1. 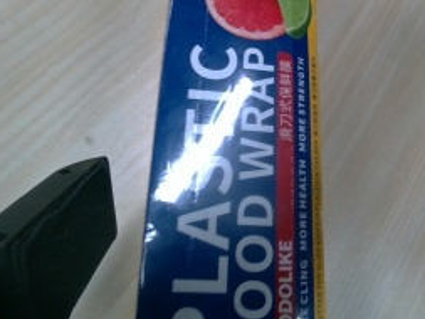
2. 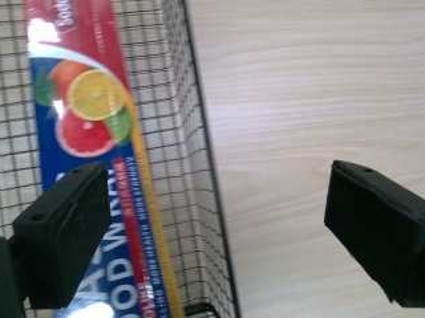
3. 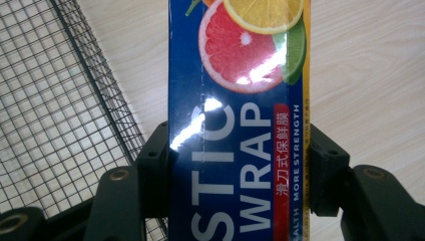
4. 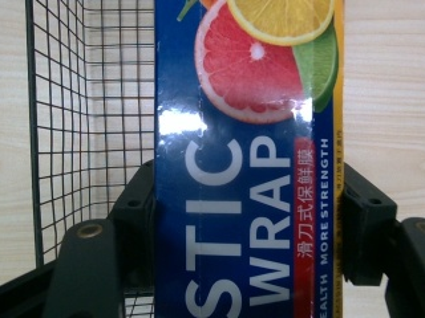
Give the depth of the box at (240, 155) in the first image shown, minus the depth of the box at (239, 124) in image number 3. 2.1 cm
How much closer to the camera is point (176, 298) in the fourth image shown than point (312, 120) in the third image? 18.7 cm
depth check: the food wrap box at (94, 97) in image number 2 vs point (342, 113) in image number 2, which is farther Point (342, 113) in image number 2
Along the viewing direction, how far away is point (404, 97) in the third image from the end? 30.8 cm
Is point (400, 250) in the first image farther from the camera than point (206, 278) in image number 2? No
